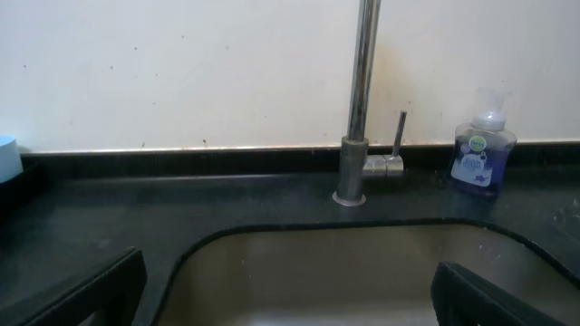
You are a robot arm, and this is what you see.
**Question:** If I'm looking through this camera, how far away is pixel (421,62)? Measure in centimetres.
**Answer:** It's roughly 48.6 cm from the lens.

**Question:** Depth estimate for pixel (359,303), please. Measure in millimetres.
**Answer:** Around 442 mm.

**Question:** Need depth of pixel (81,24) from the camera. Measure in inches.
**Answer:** Around 16.5 in.

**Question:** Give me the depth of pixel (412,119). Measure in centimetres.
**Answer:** Around 52.5 cm.

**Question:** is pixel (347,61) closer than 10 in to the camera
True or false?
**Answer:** False.

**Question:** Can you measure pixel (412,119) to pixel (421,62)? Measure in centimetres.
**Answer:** Straight line: 9.6 cm.

